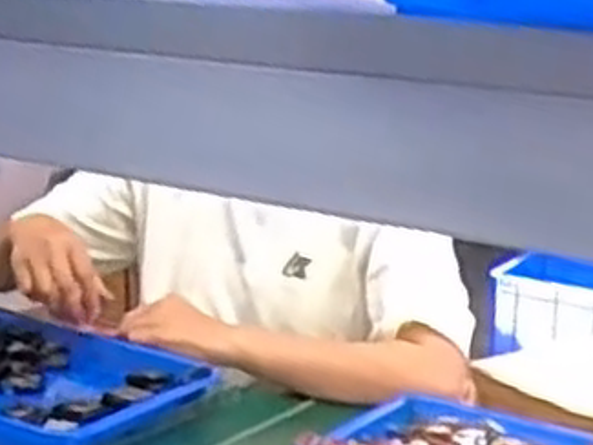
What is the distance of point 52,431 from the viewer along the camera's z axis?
39.57 inches

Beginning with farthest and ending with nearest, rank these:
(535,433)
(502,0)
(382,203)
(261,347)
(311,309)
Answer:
1. (311,309)
2. (261,347)
3. (535,433)
4. (382,203)
5. (502,0)

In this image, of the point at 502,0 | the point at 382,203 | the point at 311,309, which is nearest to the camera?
the point at 502,0

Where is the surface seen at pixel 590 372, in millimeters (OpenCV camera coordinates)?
(615, 316, 2622)

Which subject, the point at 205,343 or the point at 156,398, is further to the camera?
the point at 205,343

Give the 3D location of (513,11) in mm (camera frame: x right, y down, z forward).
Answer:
(52, -50, 297)

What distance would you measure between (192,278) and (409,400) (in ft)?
1.05

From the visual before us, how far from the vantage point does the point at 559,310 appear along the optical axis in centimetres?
276.9

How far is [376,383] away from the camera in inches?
46.23

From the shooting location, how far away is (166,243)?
1339mm

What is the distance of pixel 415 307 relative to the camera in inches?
47.09

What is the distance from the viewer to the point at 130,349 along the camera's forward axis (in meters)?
1.15

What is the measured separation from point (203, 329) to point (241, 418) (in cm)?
9.6

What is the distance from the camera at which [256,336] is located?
45.54 inches

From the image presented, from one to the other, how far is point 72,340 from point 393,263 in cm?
32.1

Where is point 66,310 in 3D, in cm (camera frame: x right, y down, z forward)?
(-22.1, 8.5, 117.4)

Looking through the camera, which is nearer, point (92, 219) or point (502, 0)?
point (502, 0)

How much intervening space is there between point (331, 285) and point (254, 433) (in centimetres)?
21.6

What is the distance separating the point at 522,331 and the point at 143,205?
5.268ft

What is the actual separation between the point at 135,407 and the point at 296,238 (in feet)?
1.01

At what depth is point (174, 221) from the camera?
1325 millimetres

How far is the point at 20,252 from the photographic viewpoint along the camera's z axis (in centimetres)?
117.2

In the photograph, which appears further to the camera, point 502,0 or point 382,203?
point 382,203
